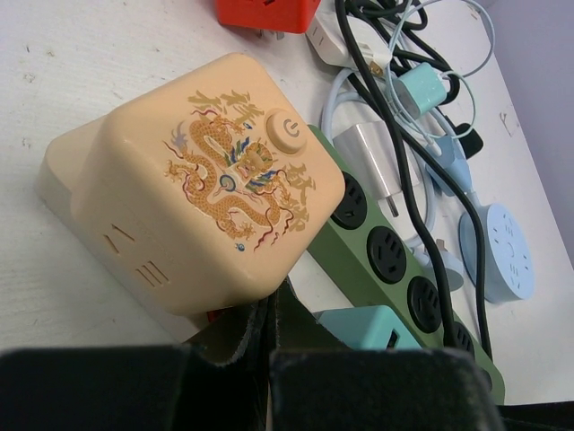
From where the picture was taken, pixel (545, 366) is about 392 mm away.
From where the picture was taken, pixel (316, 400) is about 31 mm away.
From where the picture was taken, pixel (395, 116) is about 326 mm away.
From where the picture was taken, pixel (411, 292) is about 219 mm away.
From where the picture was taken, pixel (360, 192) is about 215 mm away.
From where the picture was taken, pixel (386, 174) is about 242 mm away.
